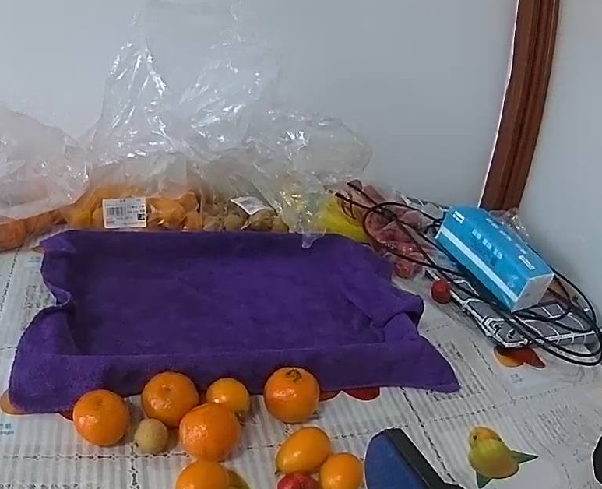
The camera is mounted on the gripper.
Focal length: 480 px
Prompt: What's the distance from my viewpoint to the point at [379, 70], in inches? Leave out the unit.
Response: 28.0

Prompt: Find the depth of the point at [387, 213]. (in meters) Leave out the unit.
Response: 0.664

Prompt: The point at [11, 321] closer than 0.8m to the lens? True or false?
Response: True

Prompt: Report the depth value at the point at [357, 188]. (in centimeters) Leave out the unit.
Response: 73.9

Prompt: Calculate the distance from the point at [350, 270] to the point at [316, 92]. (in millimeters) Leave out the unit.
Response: 293

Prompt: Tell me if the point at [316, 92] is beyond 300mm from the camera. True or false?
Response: True

